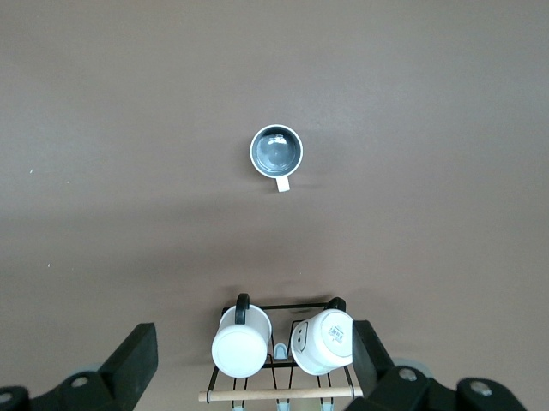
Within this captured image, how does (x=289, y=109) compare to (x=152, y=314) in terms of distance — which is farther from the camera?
(x=152, y=314)

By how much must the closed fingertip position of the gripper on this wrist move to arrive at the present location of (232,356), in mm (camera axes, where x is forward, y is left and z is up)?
(358, 58, -177)

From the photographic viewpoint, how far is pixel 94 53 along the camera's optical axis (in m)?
0.584

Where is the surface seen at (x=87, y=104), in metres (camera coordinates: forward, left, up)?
(0.599, 0.344, 0.188)

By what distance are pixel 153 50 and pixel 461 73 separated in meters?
0.544

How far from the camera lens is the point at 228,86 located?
0.592 meters

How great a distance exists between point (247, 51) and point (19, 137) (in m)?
0.451

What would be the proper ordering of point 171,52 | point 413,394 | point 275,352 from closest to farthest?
point 413,394 < point 275,352 < point 171,52

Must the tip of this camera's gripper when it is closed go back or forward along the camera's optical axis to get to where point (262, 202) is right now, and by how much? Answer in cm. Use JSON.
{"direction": "forward", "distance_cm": 46.3}

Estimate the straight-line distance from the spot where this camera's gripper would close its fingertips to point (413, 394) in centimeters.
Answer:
8.6

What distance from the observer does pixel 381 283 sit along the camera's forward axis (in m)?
0.651

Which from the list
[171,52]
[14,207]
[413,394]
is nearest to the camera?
[413,394]

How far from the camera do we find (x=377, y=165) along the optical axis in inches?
24.08

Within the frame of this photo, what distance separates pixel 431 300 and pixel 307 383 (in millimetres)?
301

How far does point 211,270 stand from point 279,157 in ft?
0.848

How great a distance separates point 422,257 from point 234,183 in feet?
1.273

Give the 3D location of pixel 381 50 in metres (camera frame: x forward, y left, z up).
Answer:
(0.576, -0.183, 0.275)

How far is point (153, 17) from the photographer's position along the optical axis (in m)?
0.572

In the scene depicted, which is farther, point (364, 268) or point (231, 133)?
point (364, 268)

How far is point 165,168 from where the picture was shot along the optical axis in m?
0.618

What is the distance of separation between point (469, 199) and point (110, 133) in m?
0.680

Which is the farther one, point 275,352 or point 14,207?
point 14,207

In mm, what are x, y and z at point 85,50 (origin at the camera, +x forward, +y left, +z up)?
(583, 339, 279)

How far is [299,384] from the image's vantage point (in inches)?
26.70

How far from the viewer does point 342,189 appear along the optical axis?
62.0 cm

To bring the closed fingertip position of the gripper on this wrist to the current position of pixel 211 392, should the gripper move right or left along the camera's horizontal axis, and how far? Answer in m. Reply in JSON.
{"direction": "left", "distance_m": 0.091}

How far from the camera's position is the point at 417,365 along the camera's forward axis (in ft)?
2.231
